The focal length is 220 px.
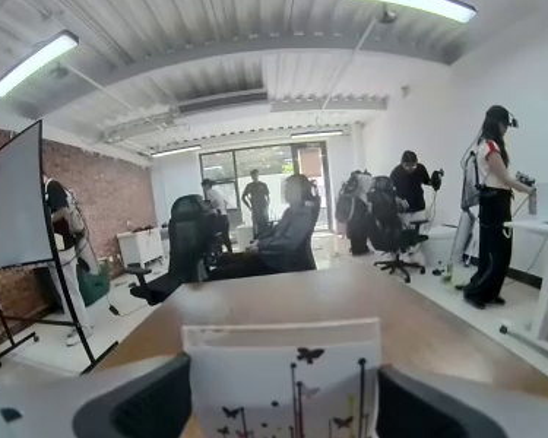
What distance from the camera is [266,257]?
1.580 metres

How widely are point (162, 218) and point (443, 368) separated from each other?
224.59 inches

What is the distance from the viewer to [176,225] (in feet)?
4.459

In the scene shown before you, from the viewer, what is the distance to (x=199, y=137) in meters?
4.860

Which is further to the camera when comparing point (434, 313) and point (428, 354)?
point (434, 313)

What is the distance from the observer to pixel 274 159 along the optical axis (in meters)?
4.874

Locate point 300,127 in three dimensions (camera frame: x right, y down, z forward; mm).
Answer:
(587, -2098, 4935)

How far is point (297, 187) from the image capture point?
1.708 meters

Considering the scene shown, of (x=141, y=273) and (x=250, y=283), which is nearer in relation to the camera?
(x=250, y=283)

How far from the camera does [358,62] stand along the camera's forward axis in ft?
9.228

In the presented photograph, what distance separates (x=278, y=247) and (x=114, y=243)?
13.250 feet

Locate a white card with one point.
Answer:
[282, 419]

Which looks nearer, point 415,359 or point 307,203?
point 415,359

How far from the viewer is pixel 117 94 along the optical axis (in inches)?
106.37

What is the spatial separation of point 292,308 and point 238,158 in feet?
15.659

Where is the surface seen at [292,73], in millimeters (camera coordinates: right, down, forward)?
(271, -2217, 3112)

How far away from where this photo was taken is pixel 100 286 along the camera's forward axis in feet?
8.985

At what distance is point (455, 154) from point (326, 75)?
221.2 centimetres
